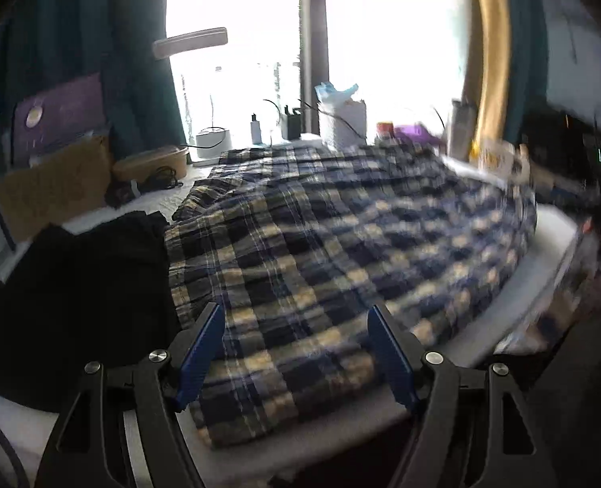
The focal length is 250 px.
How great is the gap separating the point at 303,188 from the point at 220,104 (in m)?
0.408

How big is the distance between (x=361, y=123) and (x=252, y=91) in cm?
28.3

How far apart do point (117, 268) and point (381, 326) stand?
233 mm

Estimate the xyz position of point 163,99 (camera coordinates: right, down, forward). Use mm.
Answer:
(-266, -281, 364)

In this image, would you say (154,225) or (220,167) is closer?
(154,225)

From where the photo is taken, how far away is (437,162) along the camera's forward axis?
0.421 m

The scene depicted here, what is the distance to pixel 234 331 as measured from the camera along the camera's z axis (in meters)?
0.158

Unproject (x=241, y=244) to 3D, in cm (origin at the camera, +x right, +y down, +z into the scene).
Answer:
(-5.4, 0.0, 22.3)

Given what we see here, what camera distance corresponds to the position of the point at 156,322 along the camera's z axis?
0.156 m

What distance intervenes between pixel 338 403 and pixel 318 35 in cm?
70.3

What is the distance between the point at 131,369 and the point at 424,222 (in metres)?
0.290

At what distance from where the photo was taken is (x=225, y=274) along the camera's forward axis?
19.8 centimetres

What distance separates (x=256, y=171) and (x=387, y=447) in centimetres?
41.2

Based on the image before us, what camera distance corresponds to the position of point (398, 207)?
28.4cm

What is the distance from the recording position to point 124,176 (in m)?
0.326

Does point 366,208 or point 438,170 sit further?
point 438,170

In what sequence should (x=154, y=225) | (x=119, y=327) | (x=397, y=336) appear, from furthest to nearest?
(x=154, y=225) → (x=119, y=327) → (x=397, y=336)

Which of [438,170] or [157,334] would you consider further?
[438,170]

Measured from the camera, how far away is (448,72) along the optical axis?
65.5cm

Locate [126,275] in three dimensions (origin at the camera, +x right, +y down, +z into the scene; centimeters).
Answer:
(-16.2, 3.0, 18.7)

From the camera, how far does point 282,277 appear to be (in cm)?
19.9

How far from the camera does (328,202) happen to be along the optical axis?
277 millimetres

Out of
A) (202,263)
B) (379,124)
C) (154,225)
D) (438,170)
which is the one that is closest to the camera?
(202,263)
